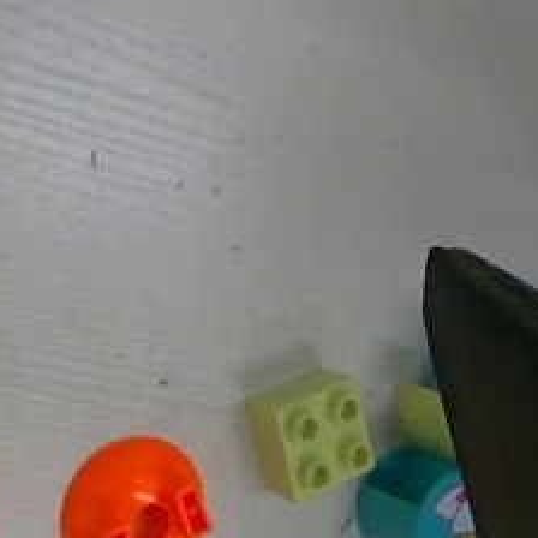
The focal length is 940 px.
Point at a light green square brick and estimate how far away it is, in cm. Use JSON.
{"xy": [308, 419], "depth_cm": 29.7}
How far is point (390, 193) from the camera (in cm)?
33.6
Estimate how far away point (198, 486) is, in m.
0.296
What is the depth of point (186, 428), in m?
0.299
